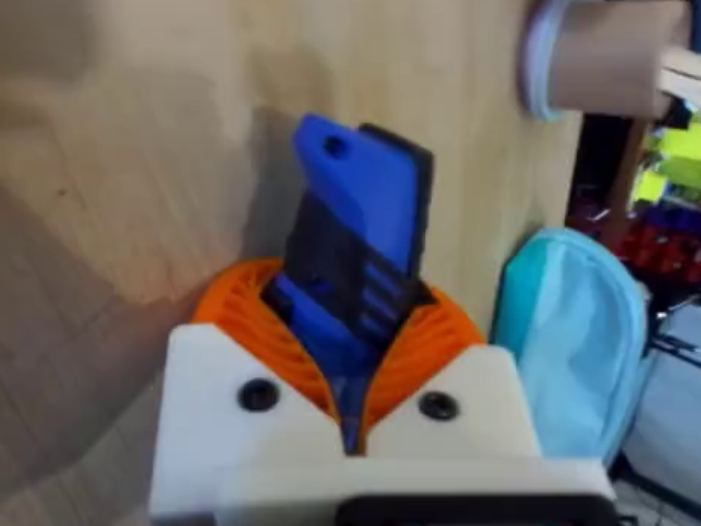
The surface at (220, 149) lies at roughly 161 millimeters from the camera.
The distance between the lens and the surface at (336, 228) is 162 millimeters.
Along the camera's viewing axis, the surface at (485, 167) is 313 millimeters out.
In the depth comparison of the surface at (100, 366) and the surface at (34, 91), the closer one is the surface at (34, 91).
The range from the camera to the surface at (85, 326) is 145 millimeters.
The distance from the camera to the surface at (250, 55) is 159 millimeters.
